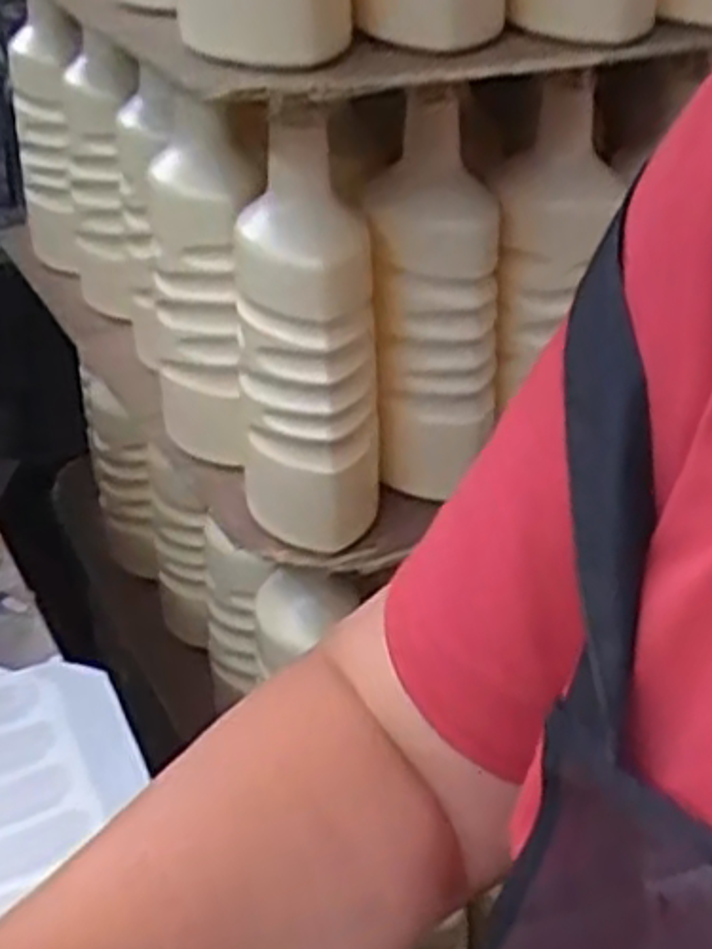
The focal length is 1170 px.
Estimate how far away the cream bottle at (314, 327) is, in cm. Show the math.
Opposite edges: (297, 102), (314, 551)
Physical span ≈ 23.7 cm
Span in pixels = √((314 − 297)² + (551 − 102)²) = 449 px
Depth = focal length × physical span / span in pixels = 1170 × 23.7 / 449 = 61.8 cm
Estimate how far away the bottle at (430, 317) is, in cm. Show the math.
Opposite edges: (417, 89), (446, 500)
Physical span ≈ 22.5 cm
Span in pixels = √((446 − 417)² + (500 − 89)²) = 412 px
Depth = focal length × physical span / span in pixels = 1170 × 22.5 / 412 = 63.9 cm
